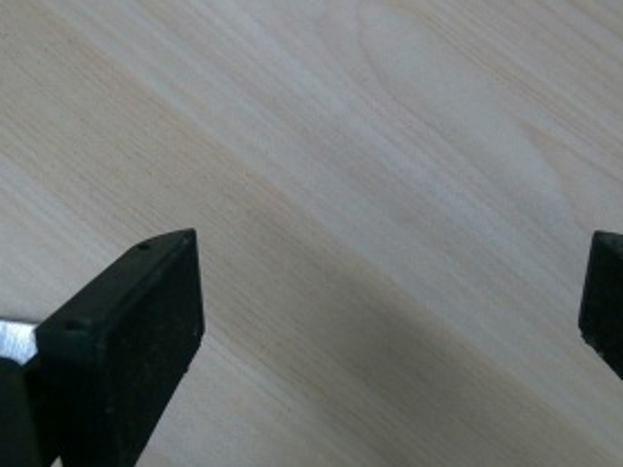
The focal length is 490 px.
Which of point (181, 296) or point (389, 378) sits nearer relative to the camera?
point (181, 296)

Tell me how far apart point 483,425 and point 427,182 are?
0.250ft

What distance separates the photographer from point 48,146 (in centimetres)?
15.9

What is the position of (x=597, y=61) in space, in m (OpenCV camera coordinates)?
(0.100, -0.060, 0.160)

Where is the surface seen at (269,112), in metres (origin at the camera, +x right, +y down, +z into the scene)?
(-0.013, -0.039, 0.159)

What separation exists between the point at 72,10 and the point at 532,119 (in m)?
0.16

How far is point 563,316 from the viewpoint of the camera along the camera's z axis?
14.6cm

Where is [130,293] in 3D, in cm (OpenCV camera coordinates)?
(-2.6, 0.9, 7.4)

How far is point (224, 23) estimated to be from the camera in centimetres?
16.5

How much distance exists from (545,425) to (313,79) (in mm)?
131

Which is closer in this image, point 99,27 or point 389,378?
point 389,378

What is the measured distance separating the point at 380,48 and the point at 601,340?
116mm

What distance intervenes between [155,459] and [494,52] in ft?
0.55

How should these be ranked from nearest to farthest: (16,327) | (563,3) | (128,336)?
(128,336) < (16,327) < (563,3)

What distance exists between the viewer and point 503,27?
163 millimetres

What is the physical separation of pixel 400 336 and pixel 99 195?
103 millimetres

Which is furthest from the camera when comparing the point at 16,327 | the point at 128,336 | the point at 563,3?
the point at 563,3

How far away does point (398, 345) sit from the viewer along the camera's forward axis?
14.6 centimetres

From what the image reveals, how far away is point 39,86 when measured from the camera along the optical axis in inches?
6.39

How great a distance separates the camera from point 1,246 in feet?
0.51

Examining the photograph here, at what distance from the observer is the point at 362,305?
148 millimetres

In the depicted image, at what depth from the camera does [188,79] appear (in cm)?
16.2

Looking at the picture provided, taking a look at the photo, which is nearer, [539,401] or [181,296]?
[181,296]
